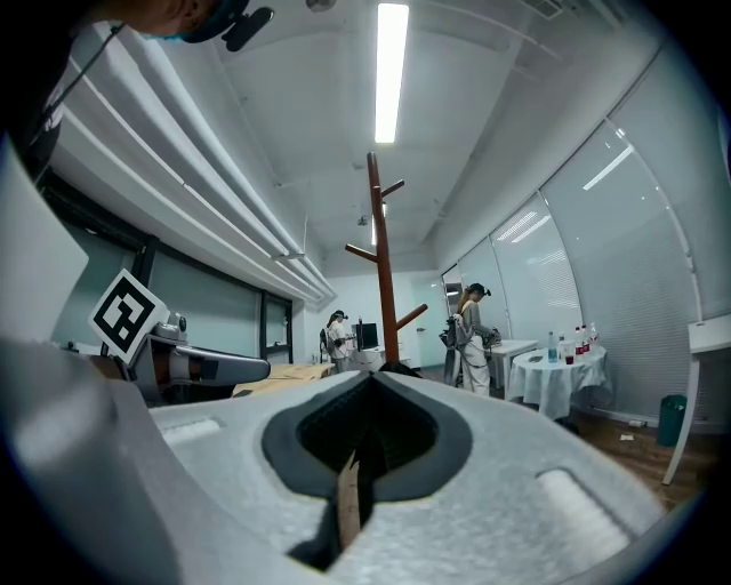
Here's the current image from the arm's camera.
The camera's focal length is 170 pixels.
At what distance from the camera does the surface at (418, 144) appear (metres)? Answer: ~2.02 m.
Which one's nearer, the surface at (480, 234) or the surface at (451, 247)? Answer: The surface at (480, 234).
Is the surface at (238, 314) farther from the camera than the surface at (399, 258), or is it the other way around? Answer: The surface at (399, 258).
